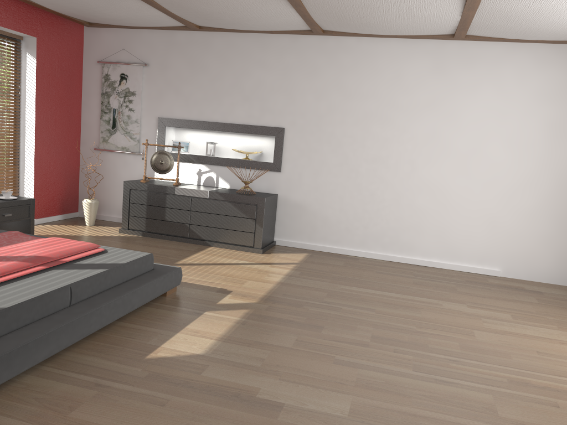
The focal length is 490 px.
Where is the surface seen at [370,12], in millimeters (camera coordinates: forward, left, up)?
(4077, -719, 1662)

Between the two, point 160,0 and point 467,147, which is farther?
point 467,147

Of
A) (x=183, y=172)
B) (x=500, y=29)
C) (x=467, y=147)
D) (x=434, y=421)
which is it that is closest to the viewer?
(x=434, y=421)

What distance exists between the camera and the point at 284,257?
5228 mm

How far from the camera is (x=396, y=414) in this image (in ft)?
7.46

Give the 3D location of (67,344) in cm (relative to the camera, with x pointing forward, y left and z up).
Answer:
(254, 112, -68)

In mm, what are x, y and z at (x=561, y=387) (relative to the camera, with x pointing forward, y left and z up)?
(2719, -1540, -967)

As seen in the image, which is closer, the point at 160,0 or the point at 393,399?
the point at 393,399

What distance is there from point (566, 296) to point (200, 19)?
445cm

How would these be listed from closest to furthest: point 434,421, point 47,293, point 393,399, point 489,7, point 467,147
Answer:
point 434,421 → point 393,399 → point 47,293 → point 489,7 → point 467,147

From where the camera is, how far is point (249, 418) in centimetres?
214

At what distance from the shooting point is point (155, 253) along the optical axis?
489 centimetres

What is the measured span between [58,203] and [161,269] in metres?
3.13

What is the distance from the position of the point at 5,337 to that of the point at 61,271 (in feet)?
2.35

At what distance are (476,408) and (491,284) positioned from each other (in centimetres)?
272

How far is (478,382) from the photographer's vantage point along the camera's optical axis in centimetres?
268

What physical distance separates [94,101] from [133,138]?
0.71 meters

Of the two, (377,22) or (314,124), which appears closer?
(377,22)

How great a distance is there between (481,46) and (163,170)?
3.70 m

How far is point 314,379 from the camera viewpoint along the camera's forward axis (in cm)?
254

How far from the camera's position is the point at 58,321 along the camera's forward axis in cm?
253

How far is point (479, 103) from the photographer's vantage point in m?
5.09

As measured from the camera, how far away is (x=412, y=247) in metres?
5.43
